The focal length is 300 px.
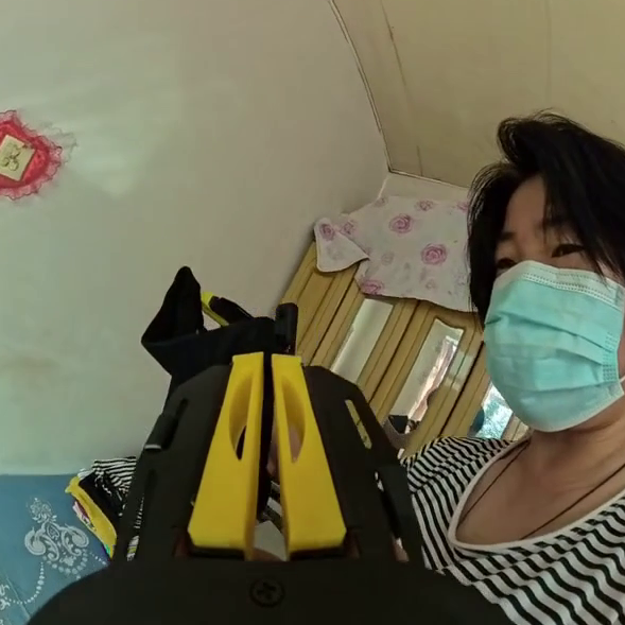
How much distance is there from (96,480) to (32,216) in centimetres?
98.9

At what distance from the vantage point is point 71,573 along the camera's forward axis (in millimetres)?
505

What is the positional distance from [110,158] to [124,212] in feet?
0.71

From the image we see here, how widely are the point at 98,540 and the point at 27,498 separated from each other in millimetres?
351

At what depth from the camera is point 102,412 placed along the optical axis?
3.547ft

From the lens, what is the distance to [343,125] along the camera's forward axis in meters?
1.89

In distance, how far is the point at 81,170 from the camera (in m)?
0.78

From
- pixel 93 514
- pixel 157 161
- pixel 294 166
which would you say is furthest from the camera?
pixel 294 166

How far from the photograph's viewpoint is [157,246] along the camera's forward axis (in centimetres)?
113.0

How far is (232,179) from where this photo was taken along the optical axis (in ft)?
4.39

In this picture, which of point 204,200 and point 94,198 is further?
point 204,200

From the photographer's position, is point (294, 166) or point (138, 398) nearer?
point (138, 398)

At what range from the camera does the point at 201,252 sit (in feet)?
4.32

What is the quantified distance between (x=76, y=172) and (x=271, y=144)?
3.172 feet

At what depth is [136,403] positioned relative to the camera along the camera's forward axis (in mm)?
1240

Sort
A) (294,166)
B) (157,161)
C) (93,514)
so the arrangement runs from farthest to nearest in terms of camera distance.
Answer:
1. (294,166)
2. (157,161)
3. (93,514)

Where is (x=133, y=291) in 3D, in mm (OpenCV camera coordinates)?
(-729, -112, 1091)

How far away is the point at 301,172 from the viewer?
1721 mm

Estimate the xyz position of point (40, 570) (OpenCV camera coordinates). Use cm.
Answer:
(-85.3, 79.4, 42.9)

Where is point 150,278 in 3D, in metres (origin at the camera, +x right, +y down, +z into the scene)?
(-0.673, -0.165, 1.140)

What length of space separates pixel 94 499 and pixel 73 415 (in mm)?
405

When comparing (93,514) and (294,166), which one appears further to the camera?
(294,166)

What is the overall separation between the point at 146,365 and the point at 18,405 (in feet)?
2.02
